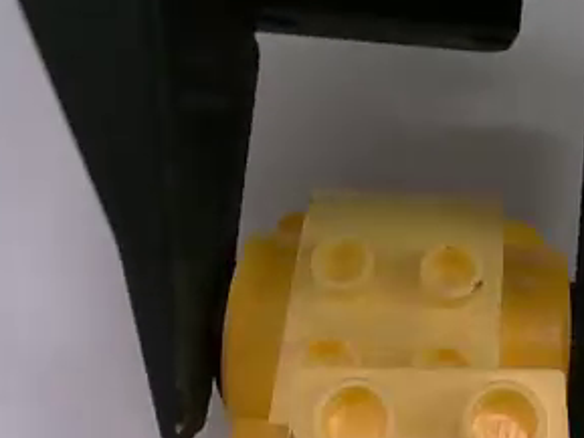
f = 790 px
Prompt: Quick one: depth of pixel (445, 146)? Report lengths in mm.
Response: In camera coordinates, pixel (445, 146) has a depth of 180 mm.

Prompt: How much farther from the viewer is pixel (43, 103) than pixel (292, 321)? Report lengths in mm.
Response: Relative to the camera, pixel (43, 103) is deeper than pixel (292, 321) by 85 mm.

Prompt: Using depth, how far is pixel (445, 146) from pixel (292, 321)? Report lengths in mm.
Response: The straight-line distance between pixel (445, 146) and pixel (292, 321) is 80 mm.

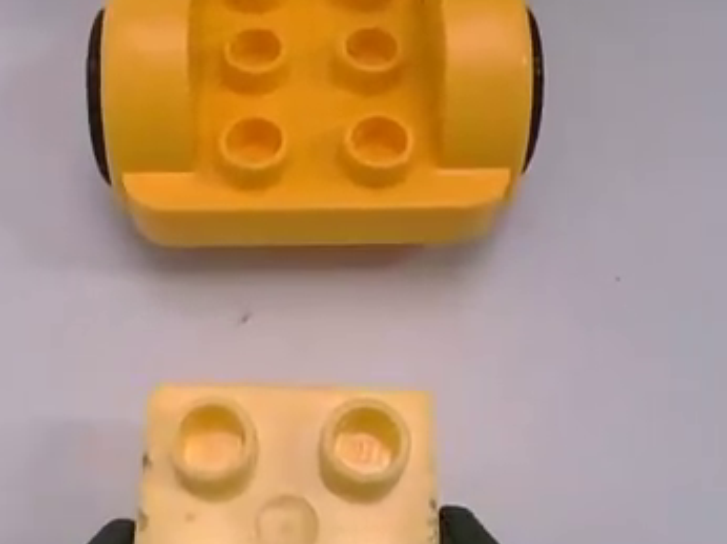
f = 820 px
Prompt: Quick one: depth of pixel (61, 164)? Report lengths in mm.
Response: In camera coordinates, pixel (61, 164) has a depth of 128 mm.

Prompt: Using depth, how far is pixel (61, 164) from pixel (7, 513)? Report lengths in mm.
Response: The straight-line distance between pixel (61, 164) and pixel (7, 513) is 55 mm.

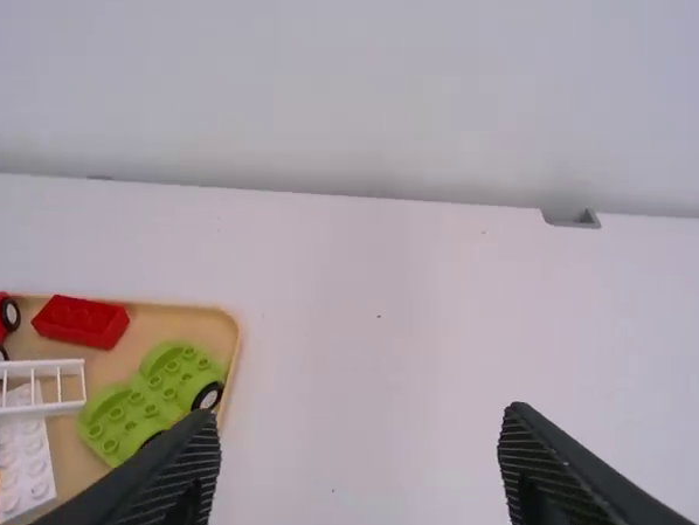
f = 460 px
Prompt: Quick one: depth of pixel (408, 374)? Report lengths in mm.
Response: In camera coordinates, pixel (408, 374) has a depth of 377 mm.

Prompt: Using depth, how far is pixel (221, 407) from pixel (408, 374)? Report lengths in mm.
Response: The straight-line distance between pixel (221, 407) and pixel (408, 374) is 150 mm.

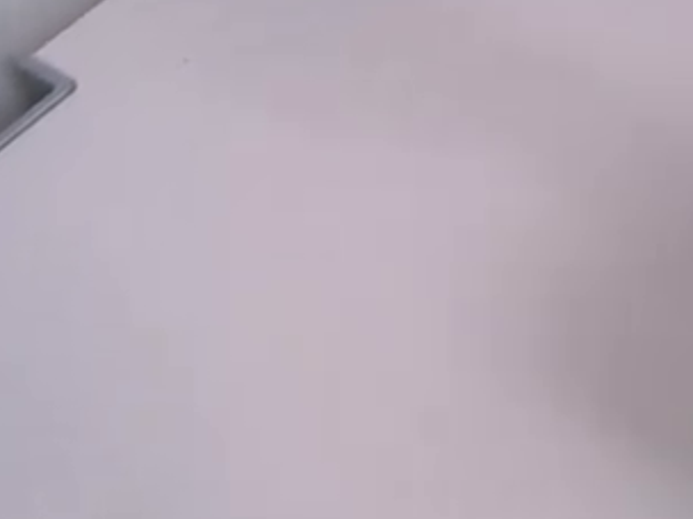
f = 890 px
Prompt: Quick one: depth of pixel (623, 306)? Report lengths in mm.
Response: In camera coordinates, pixel (623, 306) has a depth of 311 mm.

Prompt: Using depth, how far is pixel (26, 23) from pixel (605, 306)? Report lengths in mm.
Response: The straight-line distance between pixel (26, 23) and pixel (605, 306) is 292 mm.

